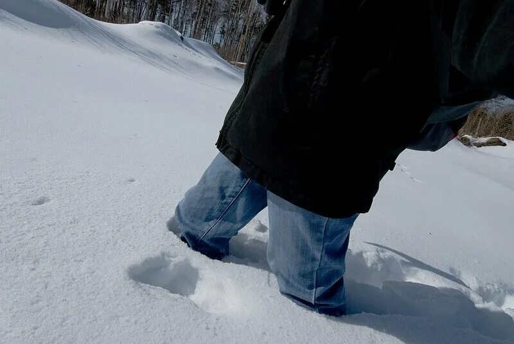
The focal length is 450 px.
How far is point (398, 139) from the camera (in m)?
0.979
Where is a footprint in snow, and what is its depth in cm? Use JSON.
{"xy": [189, 283], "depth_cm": 121.1}
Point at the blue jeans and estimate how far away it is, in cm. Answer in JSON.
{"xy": [288, 240], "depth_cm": 114.2}
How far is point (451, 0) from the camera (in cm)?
83.9
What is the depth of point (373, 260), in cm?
155.1
